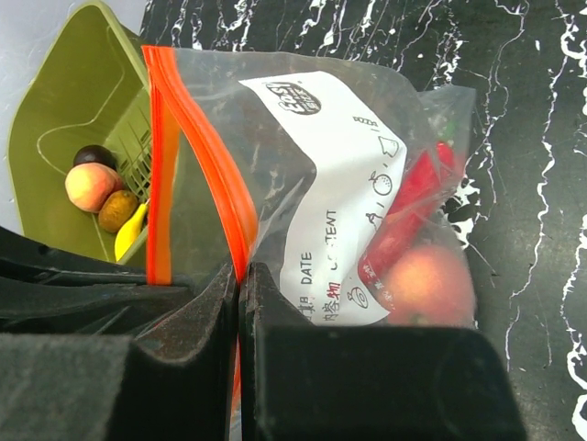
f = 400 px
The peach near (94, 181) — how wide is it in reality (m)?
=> 0.072 m
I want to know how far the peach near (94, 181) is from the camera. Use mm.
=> About 572 mm from the camera.
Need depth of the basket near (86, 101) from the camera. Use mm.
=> Looks like 633 mm.
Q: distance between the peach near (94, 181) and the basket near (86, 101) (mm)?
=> The distance is about 153 mm.
